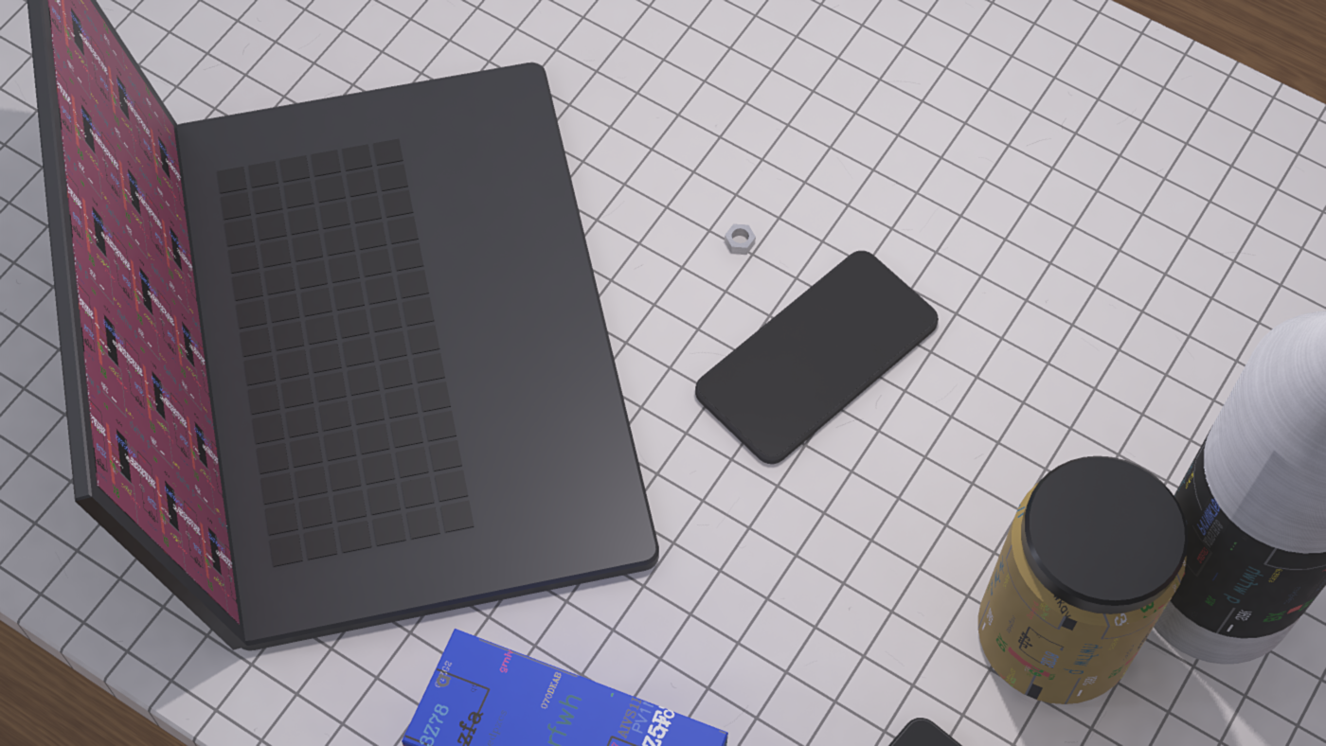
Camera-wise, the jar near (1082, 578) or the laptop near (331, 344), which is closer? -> The jar
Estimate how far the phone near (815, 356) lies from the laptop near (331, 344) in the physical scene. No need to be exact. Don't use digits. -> Twenty-eight centimetres
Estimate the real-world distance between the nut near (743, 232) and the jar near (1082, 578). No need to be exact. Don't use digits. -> Thirty-five centimetres
